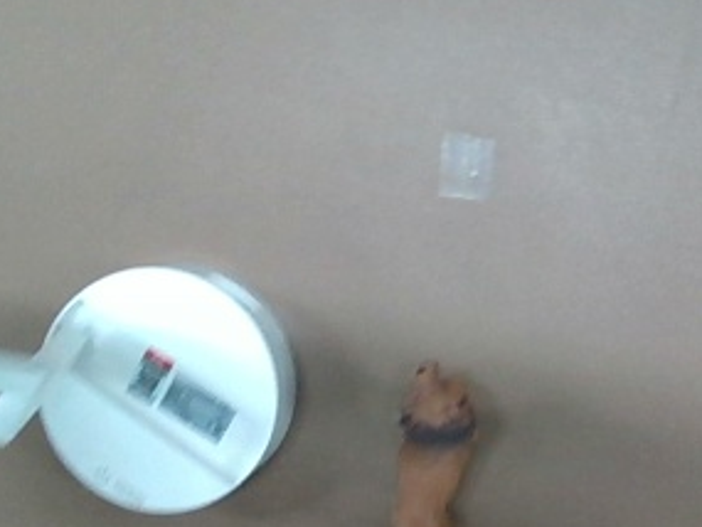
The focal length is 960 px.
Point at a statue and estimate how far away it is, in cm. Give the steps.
Position in the image: (429, 478)
Edges: (398, 472), (464, 478)
Size in pixels = sqrt((464 - 398)^2 + (478 - 472)^2) = 66 px
Physical size: about 3.0 cm
Depth = focal length * physical size / size in pixels = 960 * 3.0 / 66 = 43.6 cm
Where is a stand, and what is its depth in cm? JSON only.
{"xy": [166, 385], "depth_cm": 46.0}
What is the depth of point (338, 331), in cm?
47.5
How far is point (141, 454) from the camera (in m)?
0.456
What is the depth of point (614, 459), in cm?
47.4
